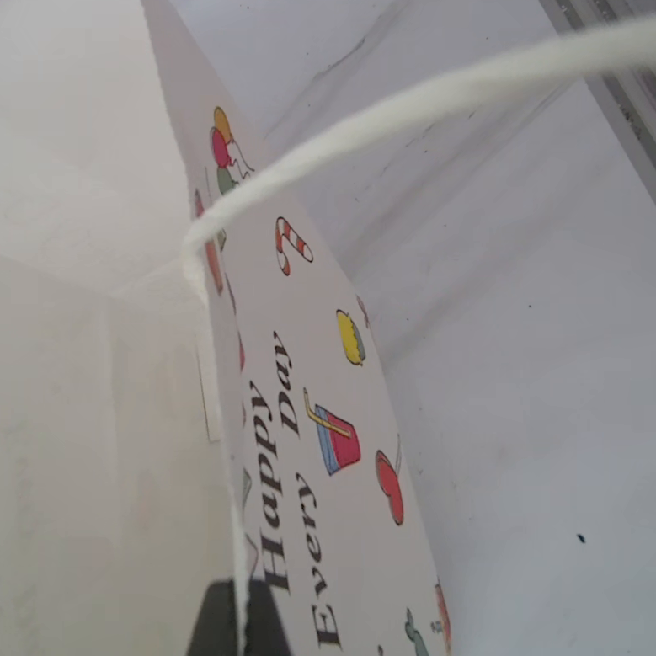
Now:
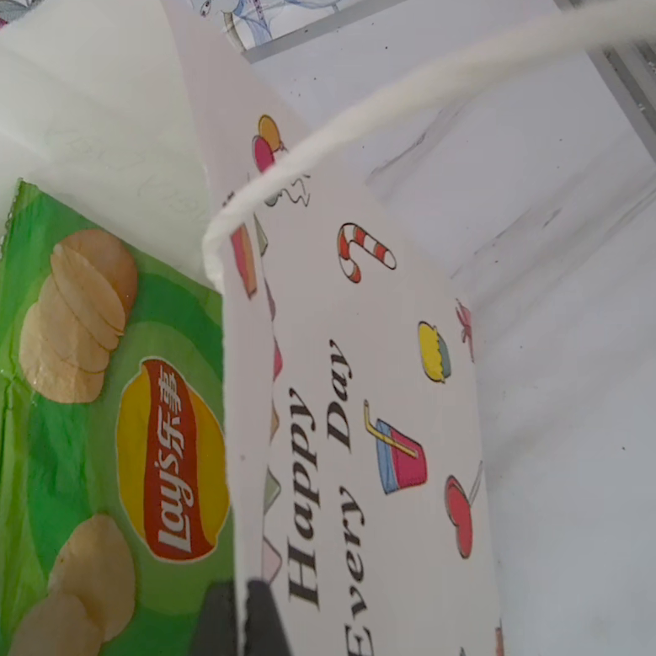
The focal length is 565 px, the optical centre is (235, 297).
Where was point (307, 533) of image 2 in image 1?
moved
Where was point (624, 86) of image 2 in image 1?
out of view
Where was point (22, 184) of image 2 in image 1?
moved
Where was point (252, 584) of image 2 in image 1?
on the gripper
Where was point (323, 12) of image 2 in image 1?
out of view
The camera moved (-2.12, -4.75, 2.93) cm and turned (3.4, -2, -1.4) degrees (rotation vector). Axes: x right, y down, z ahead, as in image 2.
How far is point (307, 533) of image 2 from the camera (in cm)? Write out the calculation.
Match in image 1: it moved, so can't triangulate
Estimated depth ≈ 13.1 cm
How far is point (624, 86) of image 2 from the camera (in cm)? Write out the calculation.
Match in image 1: out of view, so can't triangulate
Estimated depth ≈ 41.6 cm
